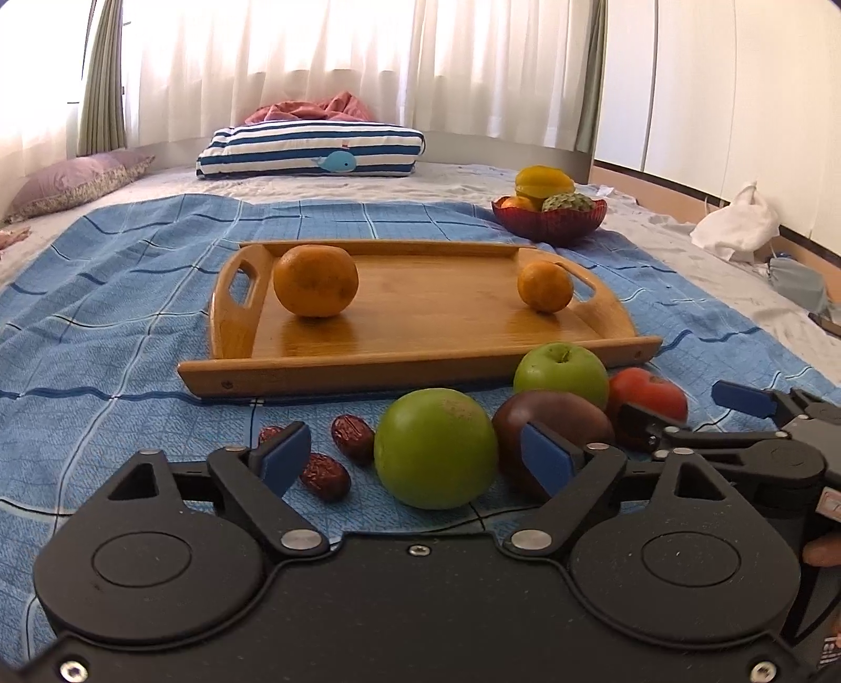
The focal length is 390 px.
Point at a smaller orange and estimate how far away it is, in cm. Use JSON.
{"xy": [545, 287], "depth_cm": 33.6}
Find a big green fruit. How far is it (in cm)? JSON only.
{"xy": [436, 447], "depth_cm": 15.7}
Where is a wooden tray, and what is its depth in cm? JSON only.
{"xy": [421, 368], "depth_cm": 24.7}
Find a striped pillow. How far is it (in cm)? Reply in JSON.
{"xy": [309, 149], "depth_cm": 103.8}
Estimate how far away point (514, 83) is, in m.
1.512
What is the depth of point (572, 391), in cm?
20.6
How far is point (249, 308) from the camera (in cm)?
29.6
